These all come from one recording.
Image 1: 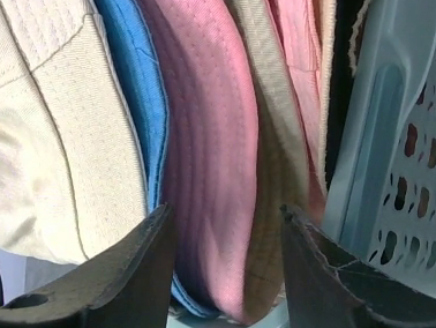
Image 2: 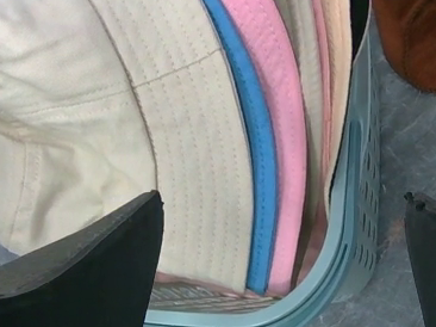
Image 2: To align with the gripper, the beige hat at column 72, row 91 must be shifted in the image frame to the right.
